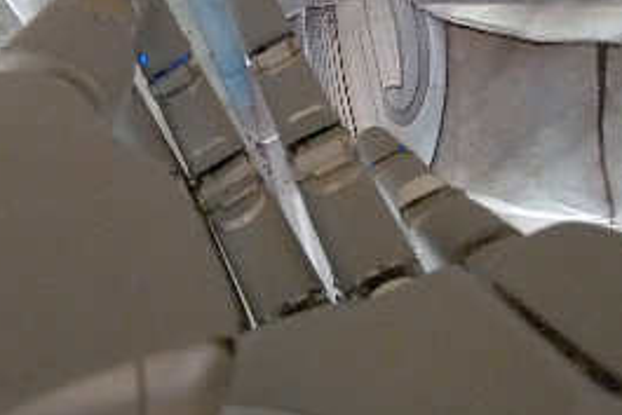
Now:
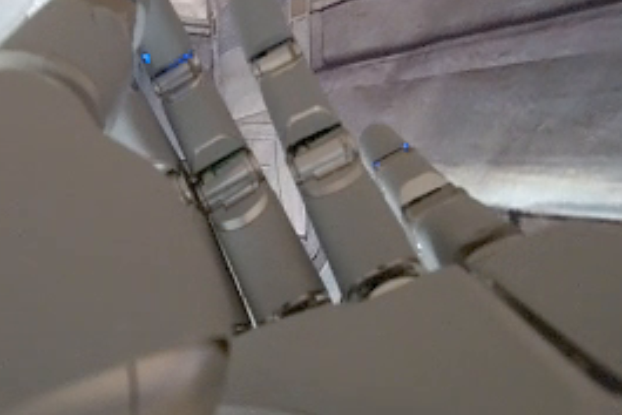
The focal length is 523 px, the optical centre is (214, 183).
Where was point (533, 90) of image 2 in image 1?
out of view
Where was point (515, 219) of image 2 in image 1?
[603, 52]
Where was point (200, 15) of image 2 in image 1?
out of view
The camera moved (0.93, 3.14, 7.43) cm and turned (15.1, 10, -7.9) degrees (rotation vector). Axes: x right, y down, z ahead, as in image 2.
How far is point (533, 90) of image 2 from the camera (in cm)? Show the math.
Match in image 1: out of view, so can't triangulate
Depth by eye ≈ 35.4 cm
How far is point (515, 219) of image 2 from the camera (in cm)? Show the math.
Match in image 1: (603, 52)
Lens distortion: small, but non-square pixels can throw off triangulation
Depth by eye ≈ 36.1 cm
